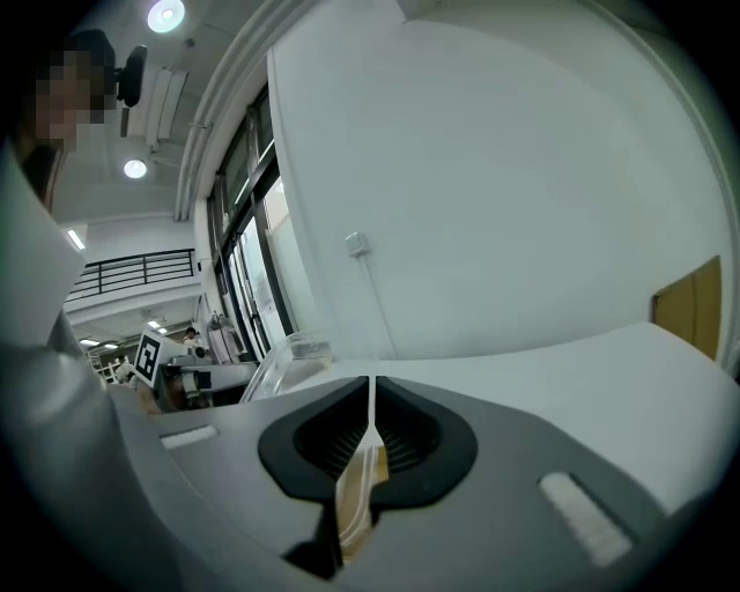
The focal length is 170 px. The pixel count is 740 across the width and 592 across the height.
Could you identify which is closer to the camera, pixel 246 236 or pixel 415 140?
pixel 415 140

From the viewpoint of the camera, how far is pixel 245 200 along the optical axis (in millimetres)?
1725

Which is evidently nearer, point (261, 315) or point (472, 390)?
point (472, 390)

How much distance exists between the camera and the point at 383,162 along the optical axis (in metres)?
0.615

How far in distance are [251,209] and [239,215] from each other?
10.48 inches

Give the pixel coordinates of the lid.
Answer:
(290, 353)

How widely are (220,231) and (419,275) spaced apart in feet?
12.240

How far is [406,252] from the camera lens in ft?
2.117

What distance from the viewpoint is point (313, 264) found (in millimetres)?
897

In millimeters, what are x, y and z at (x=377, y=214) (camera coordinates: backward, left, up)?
(-675, -27, 317)

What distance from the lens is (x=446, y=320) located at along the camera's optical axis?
606 mm

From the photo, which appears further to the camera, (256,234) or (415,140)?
(256,234)

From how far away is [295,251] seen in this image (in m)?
1.482

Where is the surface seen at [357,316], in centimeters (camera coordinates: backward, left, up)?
(-81.7, 6.2, -11.3)

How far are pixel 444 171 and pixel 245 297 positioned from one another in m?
2.548

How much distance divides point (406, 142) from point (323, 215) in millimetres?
506

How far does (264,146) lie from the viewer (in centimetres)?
164.2

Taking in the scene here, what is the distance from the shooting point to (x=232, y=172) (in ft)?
7.491
